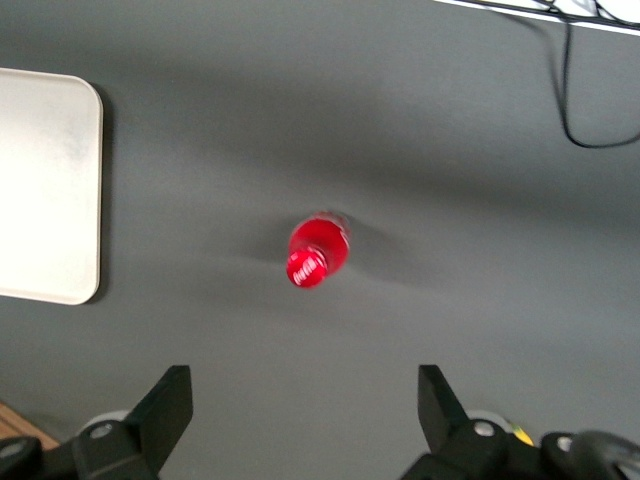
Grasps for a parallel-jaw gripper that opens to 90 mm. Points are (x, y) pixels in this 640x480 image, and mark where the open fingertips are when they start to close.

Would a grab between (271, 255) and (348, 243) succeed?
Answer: Yes

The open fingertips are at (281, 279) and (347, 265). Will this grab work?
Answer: Yes

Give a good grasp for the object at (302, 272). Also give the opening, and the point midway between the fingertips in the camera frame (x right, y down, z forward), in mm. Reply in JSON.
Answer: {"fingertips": [[283, 235], [343, 267]], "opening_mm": 52, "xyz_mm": [-8, 9, 300]}

